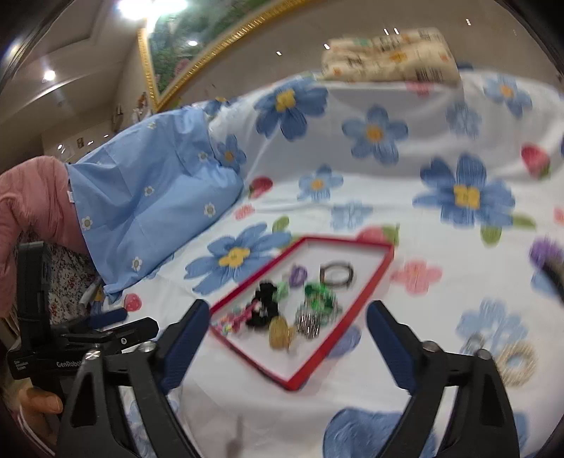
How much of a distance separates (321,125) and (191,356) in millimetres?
634

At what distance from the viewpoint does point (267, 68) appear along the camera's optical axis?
0.742 m

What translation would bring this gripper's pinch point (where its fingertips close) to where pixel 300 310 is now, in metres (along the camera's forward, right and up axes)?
(0.186, 0.020, -0.067)

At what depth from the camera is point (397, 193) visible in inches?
19.43

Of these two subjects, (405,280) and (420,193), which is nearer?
(405,280)

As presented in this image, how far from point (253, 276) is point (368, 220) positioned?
287mm

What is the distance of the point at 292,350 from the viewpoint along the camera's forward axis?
255 mm

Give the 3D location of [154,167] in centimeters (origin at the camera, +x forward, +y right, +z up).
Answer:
(74.4, -55.1, 31.1)

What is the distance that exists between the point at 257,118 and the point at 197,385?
2.465 feet

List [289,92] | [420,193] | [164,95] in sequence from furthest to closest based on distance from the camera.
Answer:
1. [164,95]
2. [289,92]
3. [420,193]

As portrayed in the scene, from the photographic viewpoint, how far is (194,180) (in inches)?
30.64

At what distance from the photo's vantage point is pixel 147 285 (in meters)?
0.512

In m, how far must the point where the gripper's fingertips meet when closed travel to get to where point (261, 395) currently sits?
0.127

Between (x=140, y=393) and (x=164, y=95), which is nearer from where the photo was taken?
(x=140, y=393)

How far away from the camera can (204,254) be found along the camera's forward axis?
1.919 feet

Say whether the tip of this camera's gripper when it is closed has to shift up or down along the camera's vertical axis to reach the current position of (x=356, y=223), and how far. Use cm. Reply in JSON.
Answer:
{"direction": "up", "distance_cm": 8.1}

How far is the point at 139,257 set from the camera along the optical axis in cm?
56.1

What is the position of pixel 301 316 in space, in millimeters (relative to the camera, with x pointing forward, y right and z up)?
(303, 22, -108)

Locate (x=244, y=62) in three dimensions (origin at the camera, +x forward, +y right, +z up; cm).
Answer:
(77.8, -20.7, 87.5)

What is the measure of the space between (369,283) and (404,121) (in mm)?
458

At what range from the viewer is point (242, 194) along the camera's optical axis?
0.825m

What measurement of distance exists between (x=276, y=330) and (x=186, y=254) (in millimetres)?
471

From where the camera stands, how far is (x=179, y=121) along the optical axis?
2.682 ft

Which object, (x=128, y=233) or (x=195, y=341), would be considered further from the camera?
(x=128, y=233)

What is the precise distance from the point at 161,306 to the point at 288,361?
32.9cm

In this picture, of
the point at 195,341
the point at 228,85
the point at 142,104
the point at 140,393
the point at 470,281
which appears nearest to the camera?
the point at 140,393

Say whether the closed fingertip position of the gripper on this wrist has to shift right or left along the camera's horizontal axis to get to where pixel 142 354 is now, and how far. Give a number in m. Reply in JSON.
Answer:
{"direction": "left", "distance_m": 0.057}
